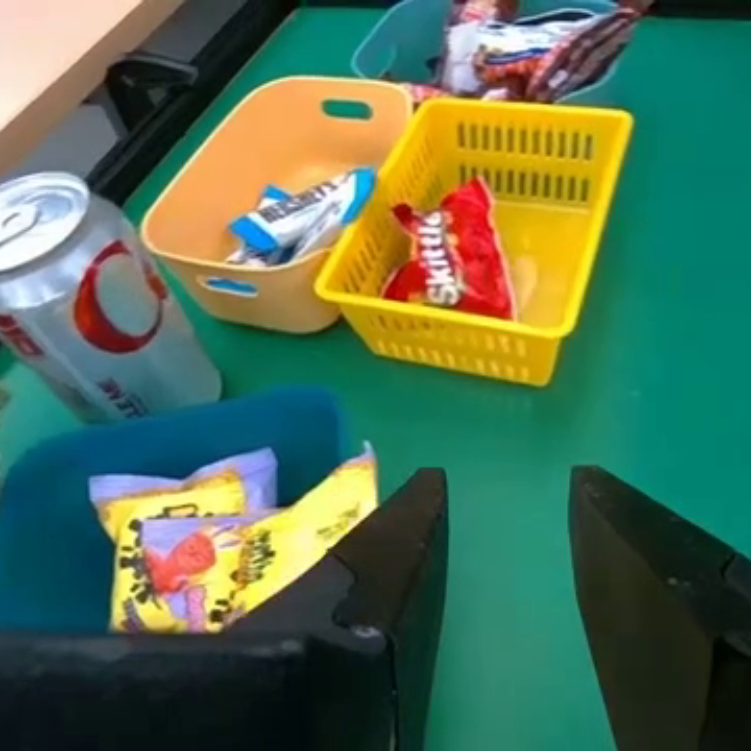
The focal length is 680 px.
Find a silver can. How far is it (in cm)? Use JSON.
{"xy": [61, 284], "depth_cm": 23.7}
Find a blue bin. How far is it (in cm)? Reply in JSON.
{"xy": [46, 585], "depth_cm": 24.4}
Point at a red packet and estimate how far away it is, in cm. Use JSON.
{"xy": [453, 272], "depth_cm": 33.1}
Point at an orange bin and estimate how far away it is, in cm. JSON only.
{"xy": [316, 126], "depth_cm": 41.3}
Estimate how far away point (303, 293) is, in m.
0.320
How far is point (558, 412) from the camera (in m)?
0.307
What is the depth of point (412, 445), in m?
0.308
